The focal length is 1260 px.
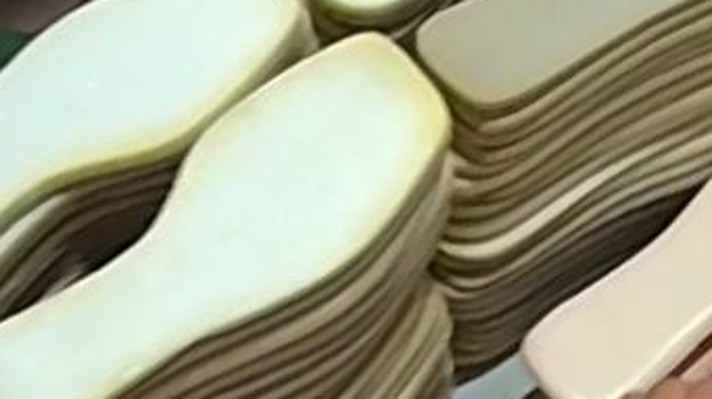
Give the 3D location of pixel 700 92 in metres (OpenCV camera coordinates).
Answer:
(0.168, -0.052, 0.613)

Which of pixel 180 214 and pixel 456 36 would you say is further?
pixel 456 36

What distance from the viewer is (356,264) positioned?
0.478 metres

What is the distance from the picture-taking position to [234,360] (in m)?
0.477

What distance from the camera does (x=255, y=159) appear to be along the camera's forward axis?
47.9 cm

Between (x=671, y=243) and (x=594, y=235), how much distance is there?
0.039 metres

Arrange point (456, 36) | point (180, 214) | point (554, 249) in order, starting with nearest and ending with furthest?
point (180, 214) < point (456, 36) < point (554, 249)

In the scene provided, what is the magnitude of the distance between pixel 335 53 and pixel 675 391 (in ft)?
0.689

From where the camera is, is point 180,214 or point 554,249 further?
point 554,249

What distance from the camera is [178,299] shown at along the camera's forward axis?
1.495ft

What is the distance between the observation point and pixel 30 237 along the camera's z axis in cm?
50.5

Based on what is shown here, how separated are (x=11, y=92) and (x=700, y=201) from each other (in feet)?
1.147

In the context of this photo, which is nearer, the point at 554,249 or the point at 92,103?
the point at 92,103

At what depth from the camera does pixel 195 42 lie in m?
0.505

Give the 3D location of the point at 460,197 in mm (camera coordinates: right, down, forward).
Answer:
(47, -1, 567)

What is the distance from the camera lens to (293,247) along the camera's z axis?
0.461m

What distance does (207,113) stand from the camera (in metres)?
0.503

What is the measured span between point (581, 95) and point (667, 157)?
10.1 cm

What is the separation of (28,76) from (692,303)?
0.334 m

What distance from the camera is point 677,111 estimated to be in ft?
2.022

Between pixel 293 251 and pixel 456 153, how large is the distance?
10.5cm

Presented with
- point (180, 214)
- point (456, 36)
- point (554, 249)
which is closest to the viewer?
point (180, 214)

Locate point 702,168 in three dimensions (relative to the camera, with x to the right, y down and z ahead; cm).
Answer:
(18.0, -1.6, 65.3)
